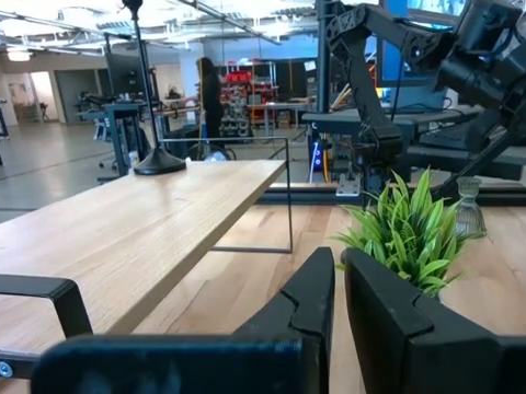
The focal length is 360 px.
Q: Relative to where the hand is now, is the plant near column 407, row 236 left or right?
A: Right.
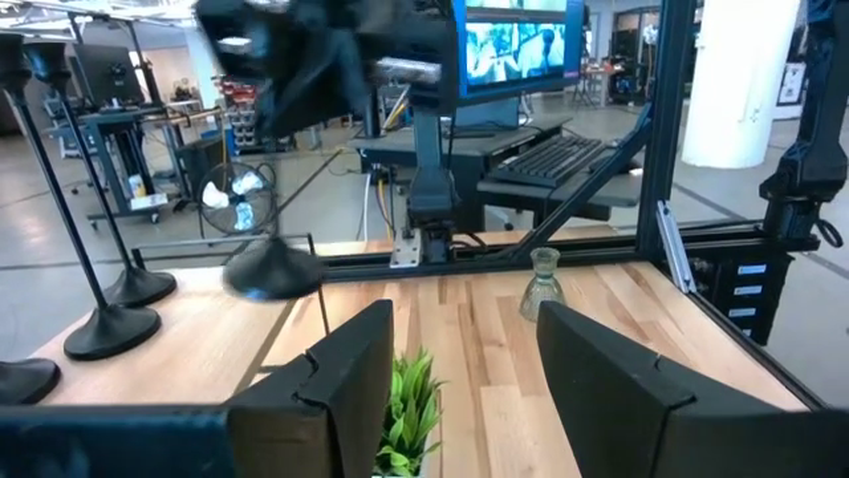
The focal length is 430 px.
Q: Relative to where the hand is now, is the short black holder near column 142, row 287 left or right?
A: Left.
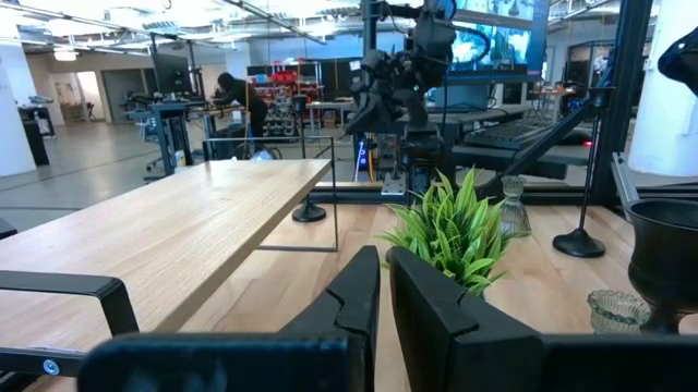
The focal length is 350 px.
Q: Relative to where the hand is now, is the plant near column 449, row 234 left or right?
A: Right.
